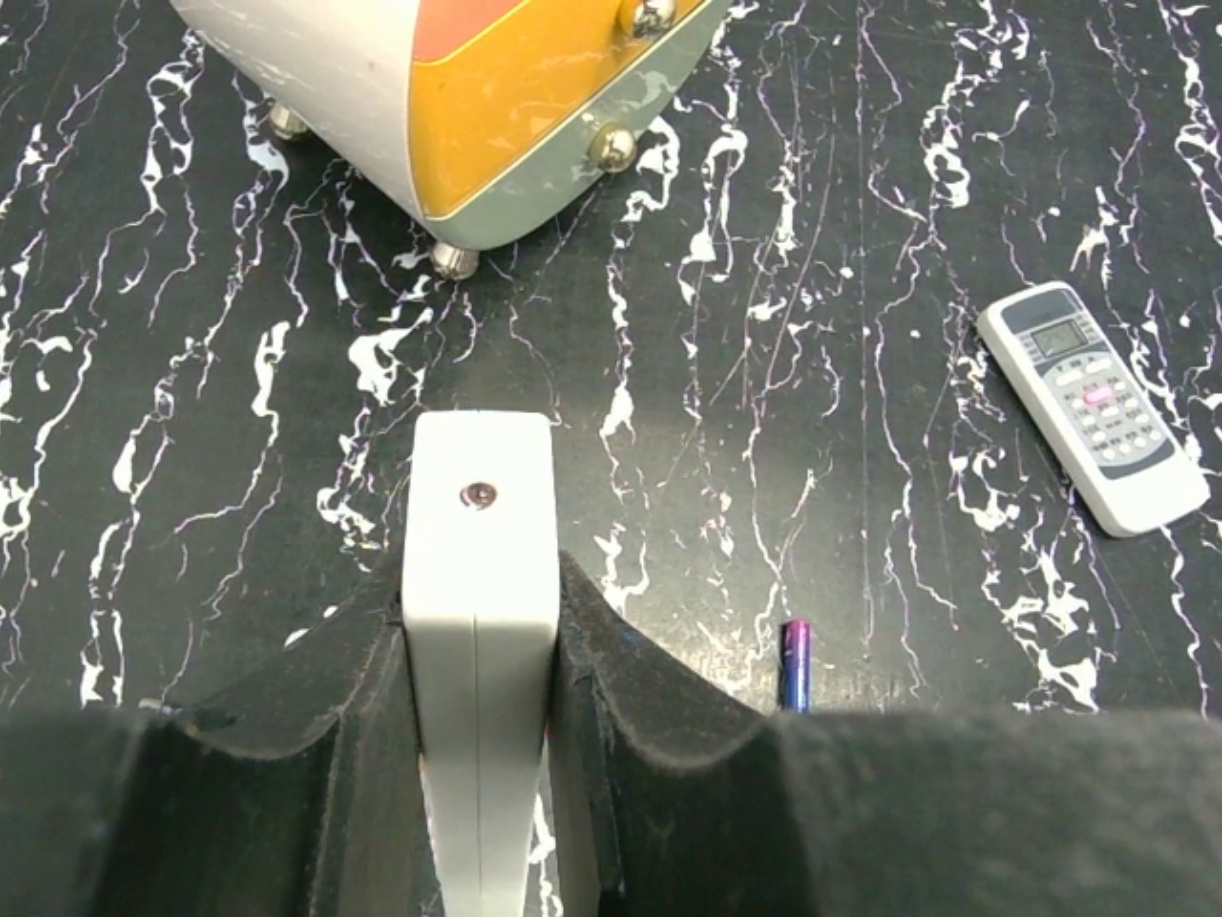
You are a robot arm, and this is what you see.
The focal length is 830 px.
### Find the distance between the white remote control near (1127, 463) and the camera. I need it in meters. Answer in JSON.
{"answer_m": 0.402}

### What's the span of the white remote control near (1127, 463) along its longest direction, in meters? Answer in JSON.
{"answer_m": 0.134}

